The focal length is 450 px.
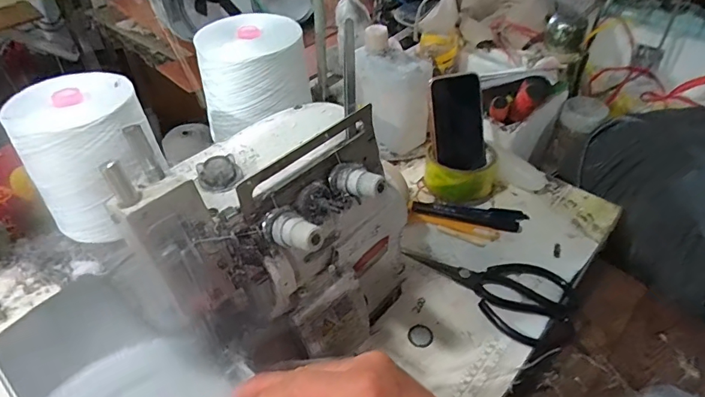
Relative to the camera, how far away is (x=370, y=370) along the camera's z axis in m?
0.268

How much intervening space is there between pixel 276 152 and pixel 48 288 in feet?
1.167

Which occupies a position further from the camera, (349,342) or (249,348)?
(349,342)

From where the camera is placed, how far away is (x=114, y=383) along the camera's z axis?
322 millimetres

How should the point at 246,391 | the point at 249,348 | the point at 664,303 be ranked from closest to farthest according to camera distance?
the point at 246,391 → the point at 249,348 → the point at 664,303

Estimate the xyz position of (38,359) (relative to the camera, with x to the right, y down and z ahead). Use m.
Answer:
(-0.236, 0.121, 0.341)

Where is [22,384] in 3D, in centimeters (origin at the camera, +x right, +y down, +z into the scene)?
(-23.7, 13.3, 32.5)

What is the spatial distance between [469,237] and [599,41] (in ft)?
2.252

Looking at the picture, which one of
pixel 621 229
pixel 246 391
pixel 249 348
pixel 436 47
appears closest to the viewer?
pixel 246 391

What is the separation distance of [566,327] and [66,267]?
0.556 meters

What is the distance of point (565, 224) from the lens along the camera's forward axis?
0.571 m

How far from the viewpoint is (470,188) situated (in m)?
0.575

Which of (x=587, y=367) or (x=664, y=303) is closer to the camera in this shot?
(x=587, y=367)

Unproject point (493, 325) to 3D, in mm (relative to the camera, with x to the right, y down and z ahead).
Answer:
(146, 132, 470)

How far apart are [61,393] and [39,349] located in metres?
0.054

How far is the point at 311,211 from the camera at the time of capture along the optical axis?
0.331m

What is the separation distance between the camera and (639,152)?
2.020ft

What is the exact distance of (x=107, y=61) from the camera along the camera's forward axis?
169.0cm

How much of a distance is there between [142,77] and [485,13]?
1.407 m

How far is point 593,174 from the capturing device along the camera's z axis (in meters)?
0.633

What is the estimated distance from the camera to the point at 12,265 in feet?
1.750

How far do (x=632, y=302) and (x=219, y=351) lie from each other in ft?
1.577
